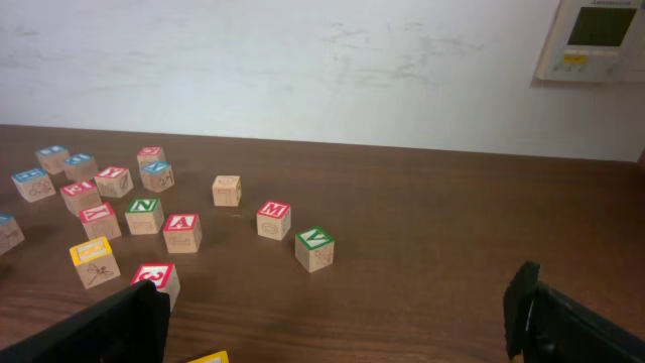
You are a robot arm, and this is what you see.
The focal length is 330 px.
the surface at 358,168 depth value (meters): 0.55
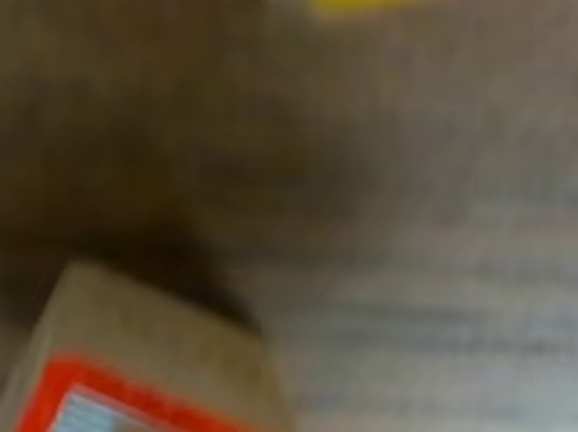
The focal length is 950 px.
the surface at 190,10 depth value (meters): 0.11
